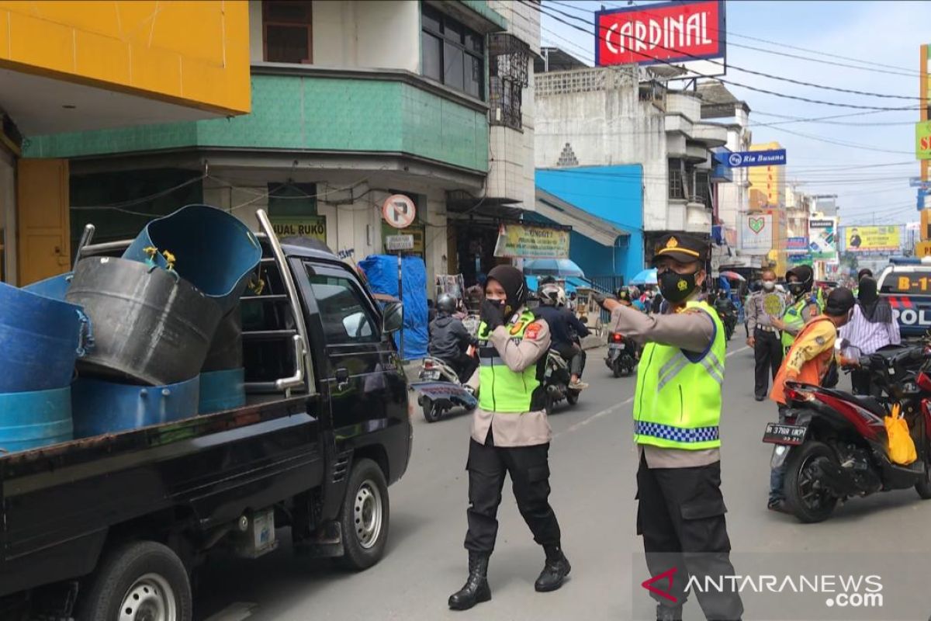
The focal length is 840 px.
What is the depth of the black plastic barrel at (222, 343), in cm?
424.4
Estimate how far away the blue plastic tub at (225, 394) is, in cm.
423.8
